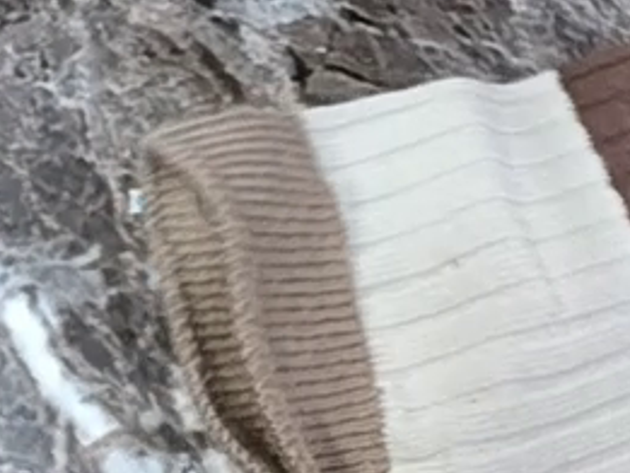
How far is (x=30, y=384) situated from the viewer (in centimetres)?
10.9

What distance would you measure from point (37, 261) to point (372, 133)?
0.173ft

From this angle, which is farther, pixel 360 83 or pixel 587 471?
pixel 360 83

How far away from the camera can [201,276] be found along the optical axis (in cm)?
10.8

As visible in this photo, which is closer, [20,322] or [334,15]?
[20,322]

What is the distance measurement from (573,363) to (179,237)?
0.057 meters

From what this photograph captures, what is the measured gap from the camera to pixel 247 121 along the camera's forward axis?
0.388 ft

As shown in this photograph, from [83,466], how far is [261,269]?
3.6cm

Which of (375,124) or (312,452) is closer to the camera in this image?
(312,452)

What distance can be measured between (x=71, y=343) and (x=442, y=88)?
0.220ft

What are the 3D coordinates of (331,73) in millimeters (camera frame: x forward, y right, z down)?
(132, 3, -26)

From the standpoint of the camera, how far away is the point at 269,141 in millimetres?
117

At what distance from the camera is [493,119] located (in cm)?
12.3

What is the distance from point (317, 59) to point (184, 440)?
0.209 ft

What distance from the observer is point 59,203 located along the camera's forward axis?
0.119m

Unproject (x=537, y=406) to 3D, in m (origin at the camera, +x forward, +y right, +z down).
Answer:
(0.108, 0.030, 0.023)

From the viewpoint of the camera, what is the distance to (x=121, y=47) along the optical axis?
130mm

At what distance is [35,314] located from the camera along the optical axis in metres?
0.113

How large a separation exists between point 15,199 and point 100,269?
0.057 ft

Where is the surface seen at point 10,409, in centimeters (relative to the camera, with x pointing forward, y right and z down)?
(10.8, -4.2, 2.4)

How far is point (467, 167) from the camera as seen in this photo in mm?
118
